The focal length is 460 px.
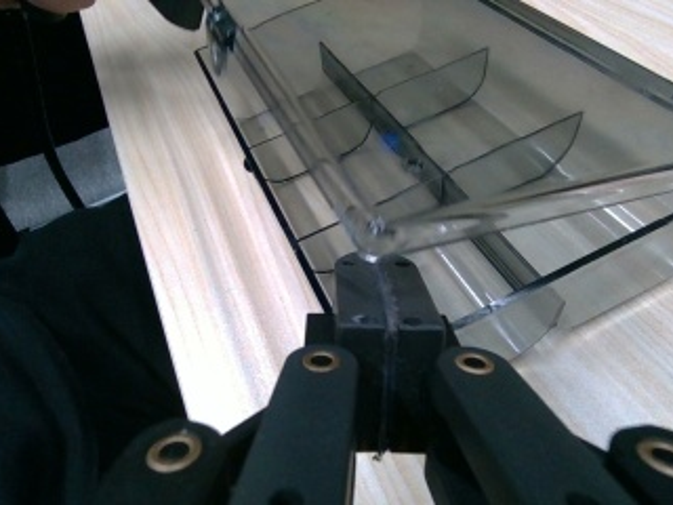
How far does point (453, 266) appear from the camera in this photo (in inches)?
6.80

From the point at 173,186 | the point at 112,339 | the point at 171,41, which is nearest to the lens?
the point at 173,186

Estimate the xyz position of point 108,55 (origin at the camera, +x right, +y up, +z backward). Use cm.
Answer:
(-16.7, 14.4, -32.8)

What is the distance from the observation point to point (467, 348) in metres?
0.07

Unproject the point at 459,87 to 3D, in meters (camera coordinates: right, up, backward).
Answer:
(0.063, 0.085, -0.236)

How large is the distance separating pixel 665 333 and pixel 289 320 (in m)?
0.12

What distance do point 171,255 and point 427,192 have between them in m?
0.12

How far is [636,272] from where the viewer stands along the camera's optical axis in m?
0.14

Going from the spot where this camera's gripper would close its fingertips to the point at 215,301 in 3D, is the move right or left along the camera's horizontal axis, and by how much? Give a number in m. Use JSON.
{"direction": "left", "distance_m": 0.054}

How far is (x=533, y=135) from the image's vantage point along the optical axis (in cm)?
20.1

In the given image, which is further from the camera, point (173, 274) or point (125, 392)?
point (125, 392)

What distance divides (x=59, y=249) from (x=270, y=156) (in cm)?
16.1

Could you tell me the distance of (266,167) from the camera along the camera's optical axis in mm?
221

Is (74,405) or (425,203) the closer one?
(425,203)

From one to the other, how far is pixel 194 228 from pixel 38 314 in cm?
12.5

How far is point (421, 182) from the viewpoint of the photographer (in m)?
0.20

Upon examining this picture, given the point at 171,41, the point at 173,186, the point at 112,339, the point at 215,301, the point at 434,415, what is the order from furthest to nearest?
the point at 171,41
the point at 112,339
the point at 173,186
the point at 215,301
the point at 434,415

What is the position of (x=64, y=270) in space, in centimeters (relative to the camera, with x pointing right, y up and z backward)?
(-16.8, -1.1, -27.7)

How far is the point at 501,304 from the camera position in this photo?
93mm

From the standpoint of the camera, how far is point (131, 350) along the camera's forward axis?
0.26 meters

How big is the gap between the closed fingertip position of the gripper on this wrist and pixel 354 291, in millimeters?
26

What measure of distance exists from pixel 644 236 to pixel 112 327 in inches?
10.10

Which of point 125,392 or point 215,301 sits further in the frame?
point 125,392

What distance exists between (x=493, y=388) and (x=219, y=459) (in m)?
0.04

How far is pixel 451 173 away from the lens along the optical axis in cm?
20.1

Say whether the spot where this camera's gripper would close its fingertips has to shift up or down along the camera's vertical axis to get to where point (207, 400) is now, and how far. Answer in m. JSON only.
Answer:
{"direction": "down", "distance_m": 0.044}

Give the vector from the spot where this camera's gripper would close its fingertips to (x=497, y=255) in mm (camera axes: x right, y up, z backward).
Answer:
(54, 5, -59)
